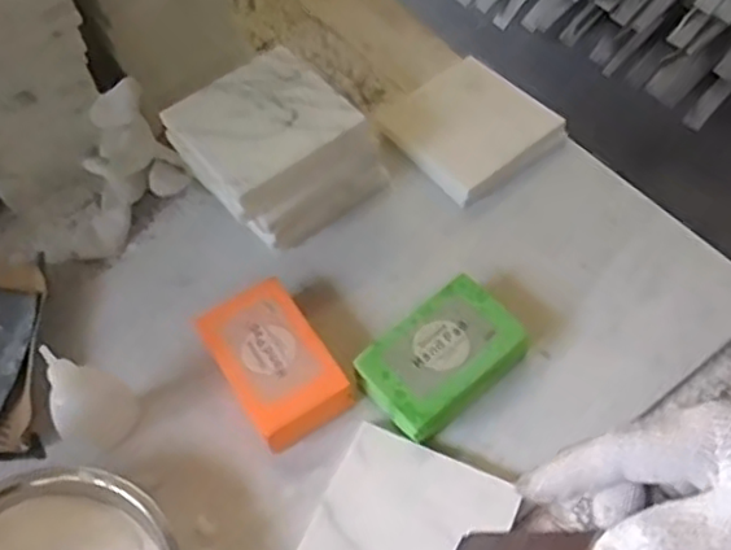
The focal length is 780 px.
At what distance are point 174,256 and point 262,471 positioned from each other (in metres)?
0.17

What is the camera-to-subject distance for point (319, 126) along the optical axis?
0.51 m

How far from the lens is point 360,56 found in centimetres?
68.0

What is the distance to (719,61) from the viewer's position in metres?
1.53

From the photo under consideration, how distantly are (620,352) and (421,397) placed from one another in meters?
0.14

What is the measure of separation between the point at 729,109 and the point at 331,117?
5.281ft

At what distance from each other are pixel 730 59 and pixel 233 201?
1.37m

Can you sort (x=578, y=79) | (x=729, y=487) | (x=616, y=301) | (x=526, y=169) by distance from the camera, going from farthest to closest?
(x=578, y=79) → (x=526, y=169) → (x=616, y=301) → (x=729, y=487)

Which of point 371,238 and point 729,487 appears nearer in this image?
point 729,487

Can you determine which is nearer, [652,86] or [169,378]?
[169,378]

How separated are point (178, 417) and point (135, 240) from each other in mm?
156

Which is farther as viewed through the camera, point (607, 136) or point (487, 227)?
point (607, 136)

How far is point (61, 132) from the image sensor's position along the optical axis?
0.59 metres

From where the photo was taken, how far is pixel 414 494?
0.44 metres

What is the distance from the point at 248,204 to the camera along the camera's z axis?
490mm

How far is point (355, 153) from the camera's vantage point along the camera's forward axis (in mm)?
527

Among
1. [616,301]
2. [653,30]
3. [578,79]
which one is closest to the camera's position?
[616,301]

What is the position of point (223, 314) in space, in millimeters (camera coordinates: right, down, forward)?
(-89, 25, 490)

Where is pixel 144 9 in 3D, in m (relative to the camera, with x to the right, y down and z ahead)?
(-0.167, -0.200, 0.590)

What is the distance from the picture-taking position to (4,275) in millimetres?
570

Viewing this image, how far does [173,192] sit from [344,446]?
0.772 feet

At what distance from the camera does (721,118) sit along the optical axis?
5.994 ft

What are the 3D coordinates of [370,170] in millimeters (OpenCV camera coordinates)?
(3, -74, 555)
